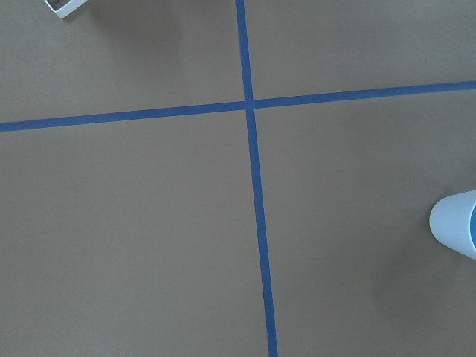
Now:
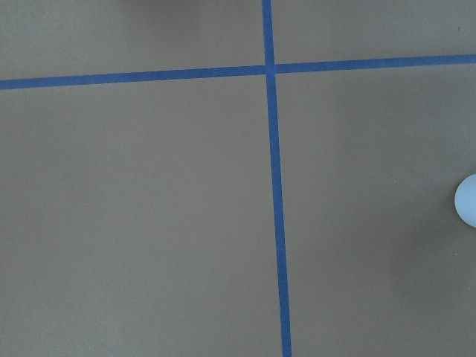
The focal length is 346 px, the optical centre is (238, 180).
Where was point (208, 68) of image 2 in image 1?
[191, 106]
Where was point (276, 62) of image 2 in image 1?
[254, 98]
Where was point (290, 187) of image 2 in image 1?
[272, 215]
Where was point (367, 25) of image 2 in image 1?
[338, 60]
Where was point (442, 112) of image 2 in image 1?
[413, 139]
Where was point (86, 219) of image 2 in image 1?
[79, 251]
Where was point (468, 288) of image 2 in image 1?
[448, 306]
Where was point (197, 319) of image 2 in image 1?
[188, 345]
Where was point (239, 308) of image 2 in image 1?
[227, 333]
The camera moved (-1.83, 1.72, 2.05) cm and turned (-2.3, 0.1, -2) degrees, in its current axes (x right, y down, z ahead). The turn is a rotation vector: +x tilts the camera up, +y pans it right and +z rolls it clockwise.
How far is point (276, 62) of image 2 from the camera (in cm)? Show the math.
Same point in image 1: (254, 98)
Lens distortion: small
Corrected for the turn = (254, 98) rotated by (2.3, -0.1, 2) degrees = (257, 84)
Parallax in y = 84 - 62 = 22 px
Pixels from centre = 84 - 180 = -96 px
Depth = (focal length * move down - pixels from centre * move ahead) / parallax = (346 * 1.72 - (-96) * 2.05) / 22 = (595.12 - (-196.8)) / 22 = 791.92 / 22 = 36.0 cm
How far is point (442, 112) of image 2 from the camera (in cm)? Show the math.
Same point in image 1: (413, 139)
Lens distortion: small
Corrected for the turn = (413, 139) rotated by (2.3, -0.1, 2) degrees = (415, 131)
Parallax in x = 415 - 442 = -27 px
Pixels from centre = 415 - 238 = 177 px
Depth = (focal length * move right - pixels from centre * move ahead) / parallax = (346 * (-1.83) - 177 * 2.05) / (-27) = (-633.18 - 362.85) / (-27) = -996.03 / (-27) = 36.9 cm
